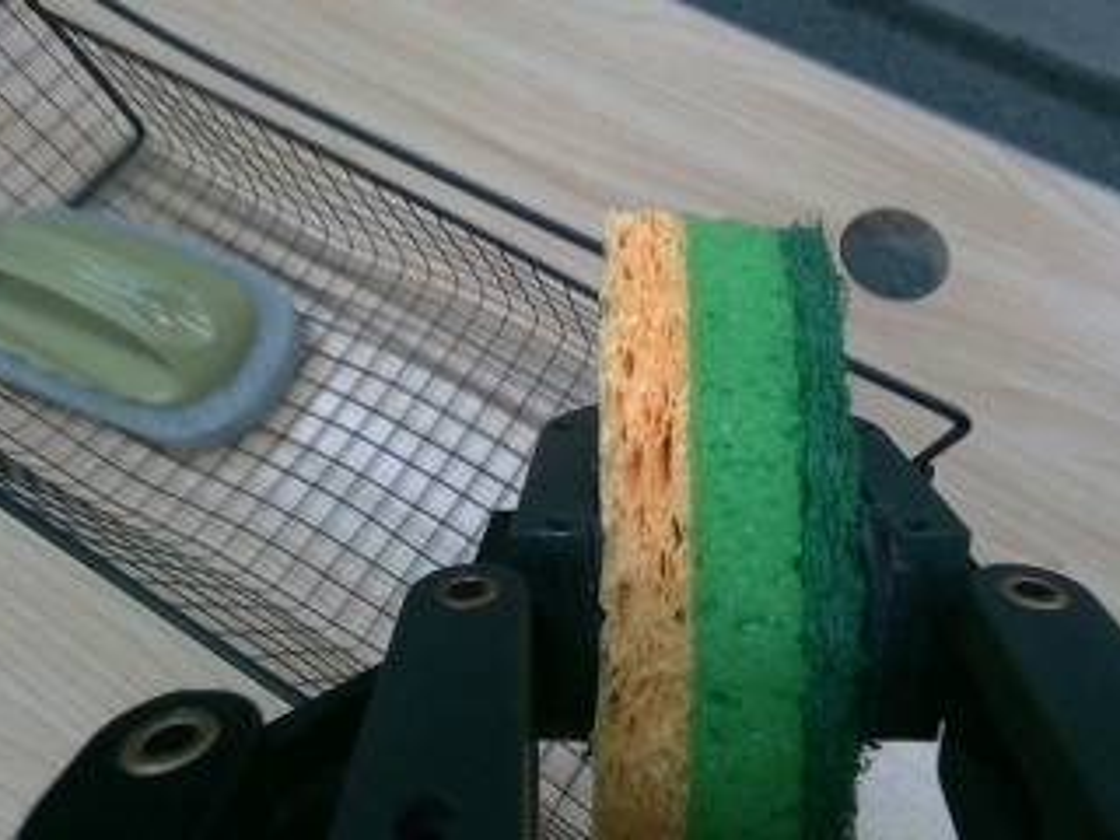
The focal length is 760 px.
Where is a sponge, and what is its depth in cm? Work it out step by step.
Position in the image: (733, 589)
Endpoints: (604, 522), (852, 527)
Apparent span = √((852 − 604)² + (527 − 522)²) = 248 px
Real span ≈ 2.5 cm
Depth = focal length × real span / apparent span = 760 × 2.5 / 248 = 7.7 cm
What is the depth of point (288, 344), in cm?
30.2
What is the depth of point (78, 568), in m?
0.285
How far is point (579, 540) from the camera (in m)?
0.076
